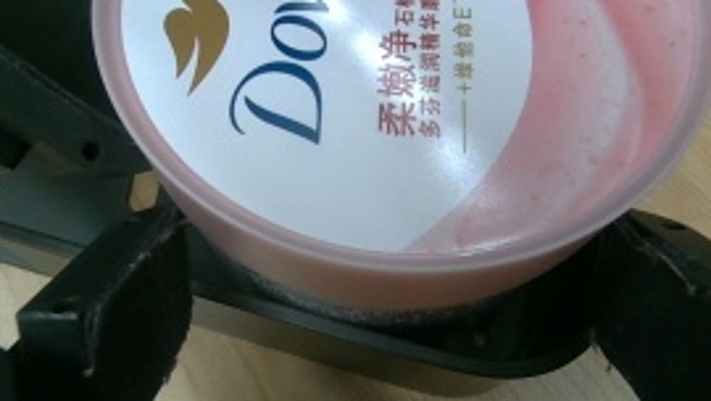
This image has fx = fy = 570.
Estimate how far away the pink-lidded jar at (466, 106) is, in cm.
7.1
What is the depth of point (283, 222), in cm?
6.6
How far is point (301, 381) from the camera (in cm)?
13.9
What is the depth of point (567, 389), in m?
0.14
